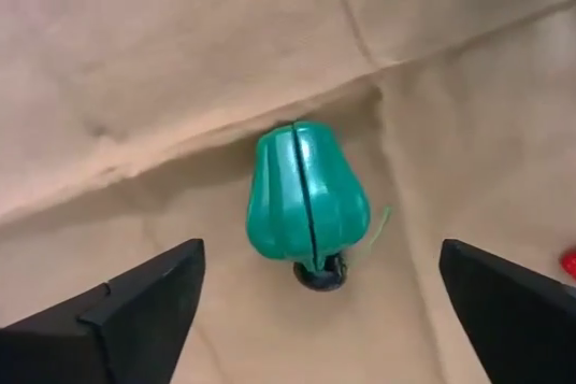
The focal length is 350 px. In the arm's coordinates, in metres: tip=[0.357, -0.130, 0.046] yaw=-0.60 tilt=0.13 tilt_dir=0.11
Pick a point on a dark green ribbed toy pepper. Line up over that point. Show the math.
Dark green ribbed toy pepper: pixel (310, 209)
Going straight down, the gripper lands at: (321, 235)
Gap right in the image ~ -0.005 m
Gap up in the image ~ 0.010 m
Image right, in the arm's axes = (cos(yaw), sin(yaw)) = (cos(-0.60), sin(-0.60)) = (0.825, -0.565)
Image up, in the arm's axes = (-sin(yaw), cos(yaw)) = (0.565, 0.825)
Move = gap right * image right + gap up * image up = -0.005 * (0.825, -0.565) + 0.010 * (0.565, 0.825) = (0.002, 0.011) m
Target = tip + move = (0.357, -0.130) + (0.002, 0.011) = (0.359, -0.119) m
Distance to move = sqrt(0.002**2 + 0.011**2) = 0.011 m
Lined up already (within 0.02 m)? 0.011 < 0.02, so yes
